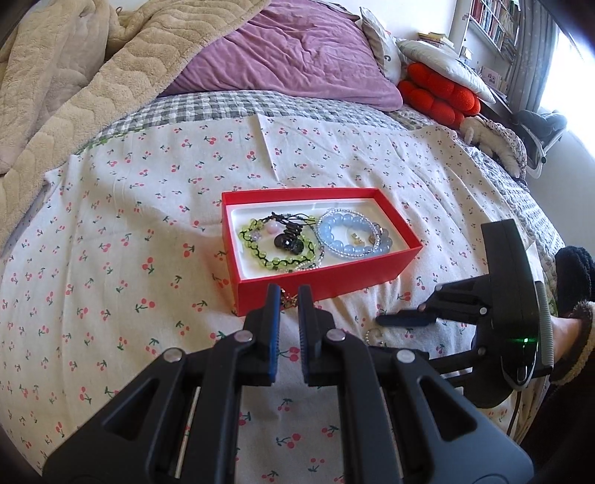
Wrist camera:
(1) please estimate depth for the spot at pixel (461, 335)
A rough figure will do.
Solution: Maybe 19cm.
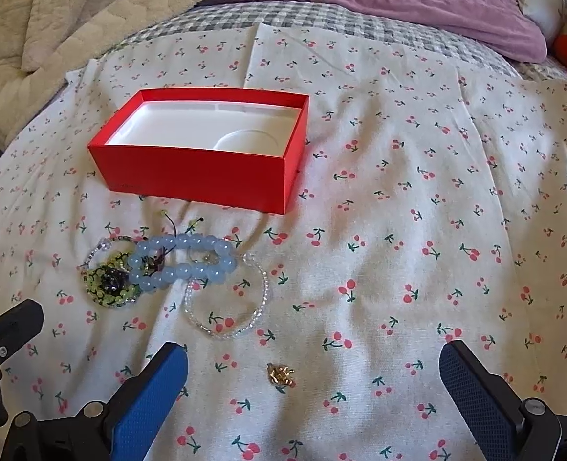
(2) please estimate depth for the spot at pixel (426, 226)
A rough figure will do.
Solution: Maybe 22cm.
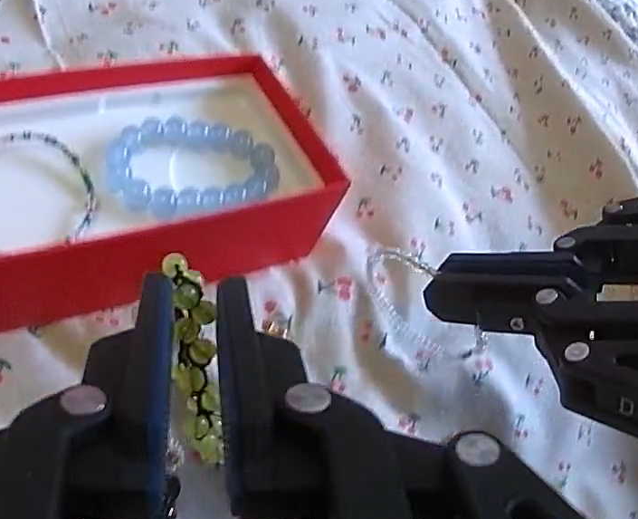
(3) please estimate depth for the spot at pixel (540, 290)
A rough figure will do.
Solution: Maybe 17cm.
